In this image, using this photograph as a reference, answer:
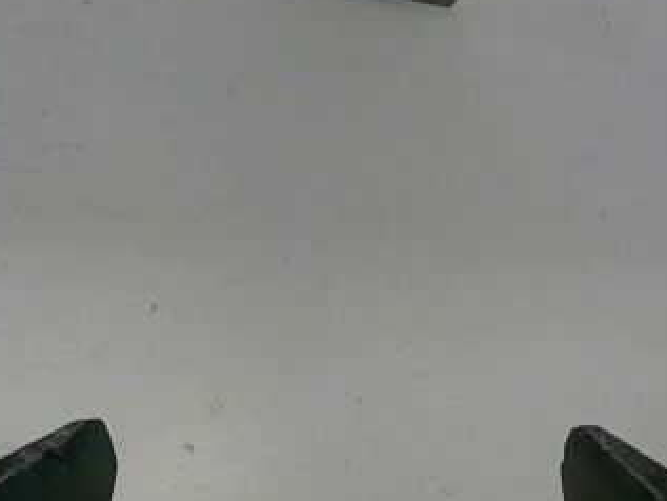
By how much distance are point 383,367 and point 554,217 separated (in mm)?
172

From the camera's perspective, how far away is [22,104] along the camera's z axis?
32.4cm

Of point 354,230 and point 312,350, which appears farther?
point 354,230

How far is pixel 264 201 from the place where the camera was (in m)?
0.366

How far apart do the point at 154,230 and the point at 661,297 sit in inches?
12.77

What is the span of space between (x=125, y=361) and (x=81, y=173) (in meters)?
0.076

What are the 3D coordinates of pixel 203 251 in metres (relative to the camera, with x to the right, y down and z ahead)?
(-0.052, 0.001, 0.337)

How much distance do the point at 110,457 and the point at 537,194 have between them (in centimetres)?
37.0

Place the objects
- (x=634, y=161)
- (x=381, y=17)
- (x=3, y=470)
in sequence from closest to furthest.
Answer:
(x=3, y=470) → (x=381, y=17) → (x=634, y=161)

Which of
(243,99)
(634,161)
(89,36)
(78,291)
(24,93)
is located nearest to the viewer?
(78,291)

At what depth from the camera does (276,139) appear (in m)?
0.386

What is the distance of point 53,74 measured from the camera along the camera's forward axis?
0.337 m

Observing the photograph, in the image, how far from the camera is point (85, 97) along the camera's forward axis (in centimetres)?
34.0

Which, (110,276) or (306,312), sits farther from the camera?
(306,312)

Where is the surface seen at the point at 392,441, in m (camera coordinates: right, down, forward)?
(0.025, 0.081, 0.345)

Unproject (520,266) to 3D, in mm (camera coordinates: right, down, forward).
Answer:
(100, 9, 441)

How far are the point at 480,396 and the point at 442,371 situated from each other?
0.023 meters

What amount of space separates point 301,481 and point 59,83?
18.3cm

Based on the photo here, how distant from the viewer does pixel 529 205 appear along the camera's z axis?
0.467 m

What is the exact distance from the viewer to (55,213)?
0.310 metres

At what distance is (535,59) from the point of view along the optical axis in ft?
1.761

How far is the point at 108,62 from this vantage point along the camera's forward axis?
1.164ft

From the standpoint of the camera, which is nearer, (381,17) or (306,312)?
(306,312)
